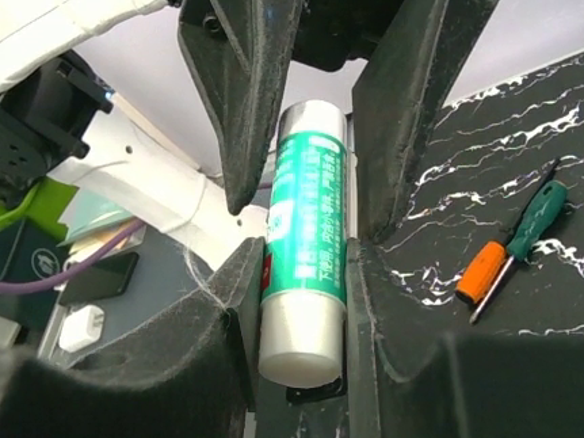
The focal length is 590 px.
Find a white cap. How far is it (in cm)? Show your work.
Location: (301, 315)
Endpoints: (299, 387), (304, 290)
Apparent size = √((304 − 299)² + (387 − 290)²) = 97 px
Real size ≈ 2.0 cm
Depth = focal length × real size / apparent size = 590 × 2.0 / 97 = 12.2 cm
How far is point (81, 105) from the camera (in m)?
0.455
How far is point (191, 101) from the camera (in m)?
0.840
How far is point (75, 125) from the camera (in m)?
0.448
